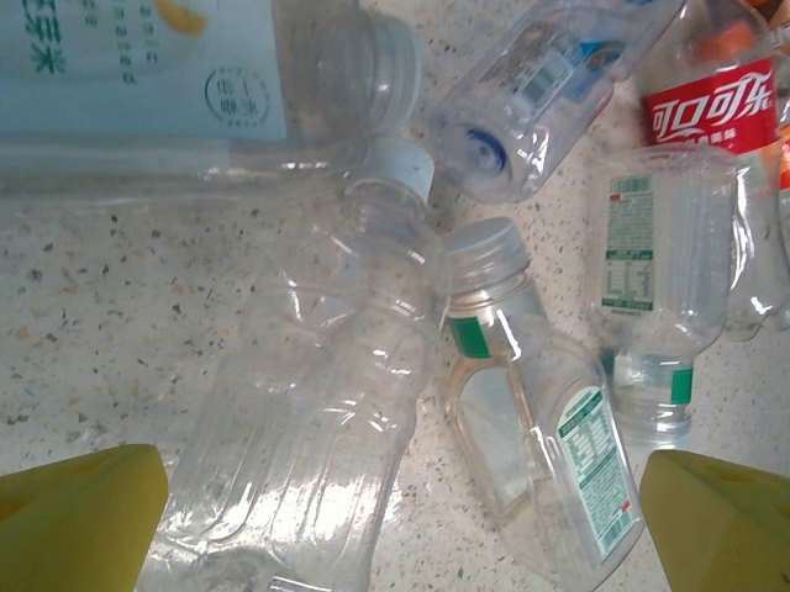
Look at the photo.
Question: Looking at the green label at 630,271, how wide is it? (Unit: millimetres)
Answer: 23 mm.

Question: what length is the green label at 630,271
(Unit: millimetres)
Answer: 71 mm.

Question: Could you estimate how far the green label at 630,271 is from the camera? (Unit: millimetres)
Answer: 250 mm.

